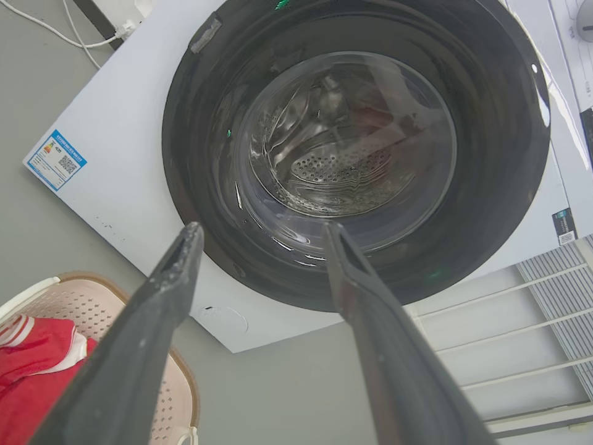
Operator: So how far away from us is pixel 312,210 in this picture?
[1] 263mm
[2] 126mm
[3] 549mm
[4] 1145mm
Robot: [3]
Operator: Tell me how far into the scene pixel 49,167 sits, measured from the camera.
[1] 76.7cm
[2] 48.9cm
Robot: [2]
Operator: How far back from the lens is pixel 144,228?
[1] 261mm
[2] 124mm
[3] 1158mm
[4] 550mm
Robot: [4]
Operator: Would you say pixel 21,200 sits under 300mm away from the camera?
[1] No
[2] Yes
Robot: [1]
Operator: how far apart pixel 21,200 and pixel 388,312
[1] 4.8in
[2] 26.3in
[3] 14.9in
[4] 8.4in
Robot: [2]
